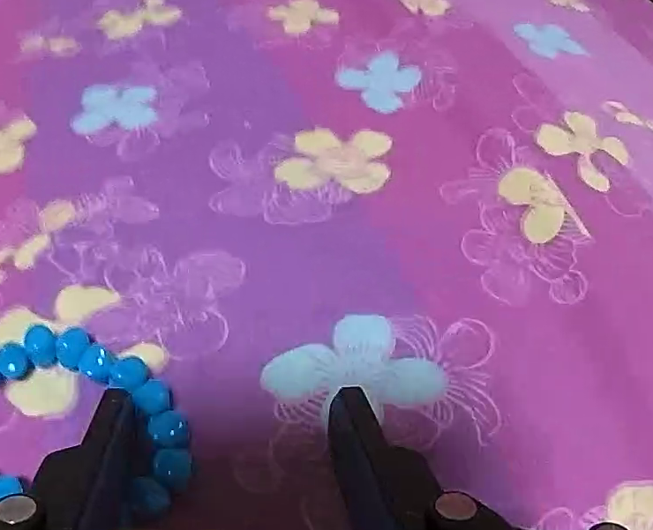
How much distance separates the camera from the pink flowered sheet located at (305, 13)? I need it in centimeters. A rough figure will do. Approximately 26 centimeters.
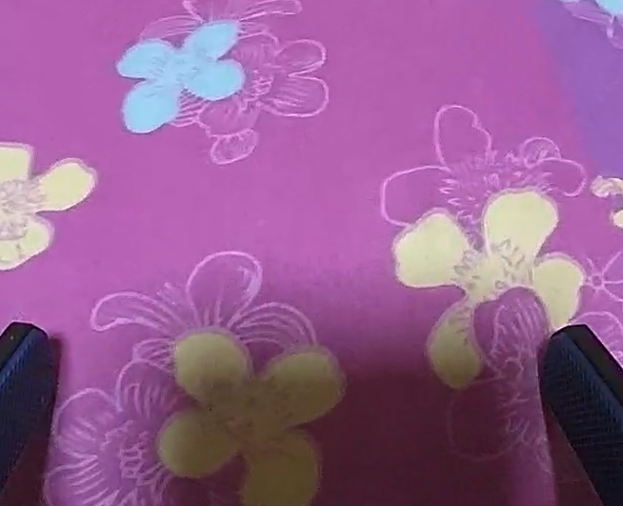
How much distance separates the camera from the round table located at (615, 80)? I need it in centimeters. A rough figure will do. Approximately 16 centimeters.
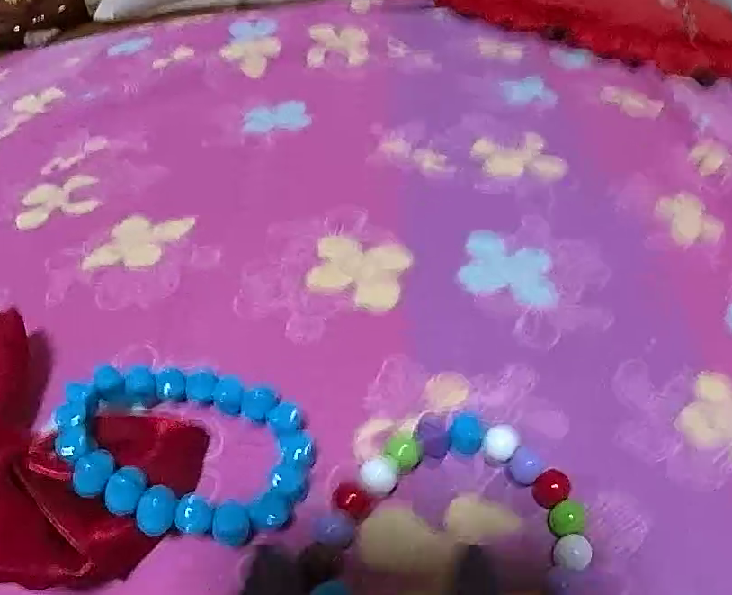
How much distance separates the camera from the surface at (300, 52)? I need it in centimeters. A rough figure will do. Approximately 35 centimeters.
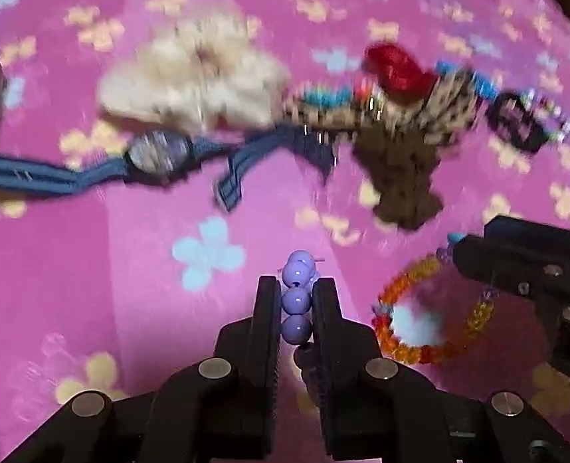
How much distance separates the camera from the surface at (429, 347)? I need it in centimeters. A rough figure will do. Approximately 20 centimeters.
